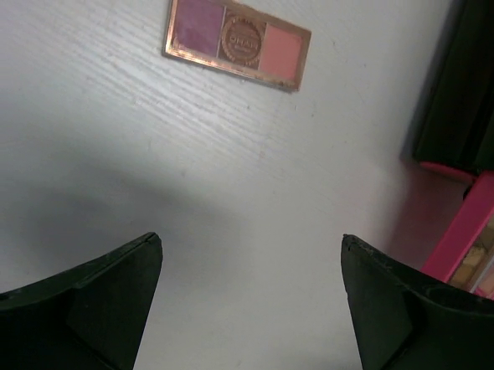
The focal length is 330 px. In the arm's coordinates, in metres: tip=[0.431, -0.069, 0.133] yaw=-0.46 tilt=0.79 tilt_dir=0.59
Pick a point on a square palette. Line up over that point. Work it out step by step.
Square palette: at (223, 35)
Spot straight below the gripper: (187, 195)
Offset right in the picture: about 0.028 m
Offset up in the picture: about 0.114 m
Picture right, in the arm's axes = (cos(yaw), sin(yaw)) = (cos(-0.46), sin(-0.46)) = (0.896, -0.444)
Picture up, in the arm's axes = (-sin(yaw), cos(yaw)) = (0.444, 0.896)
Move = offset right * picture right + offset up * picture up = 0.028 * (0.896, -0.444) + 0.114 * (0.444, 0.896) = (0.076, 0.090) m
Target = tip + move = (0.431, -0.069) + (0.076, 0.090) = (0.507, 0.021) m
Length of the move = sqrt(0.076^2 + 0.090^2) = 0.118 m
Lined up before the move (within 0.02 m)? 0.118 >= 0.02, so no
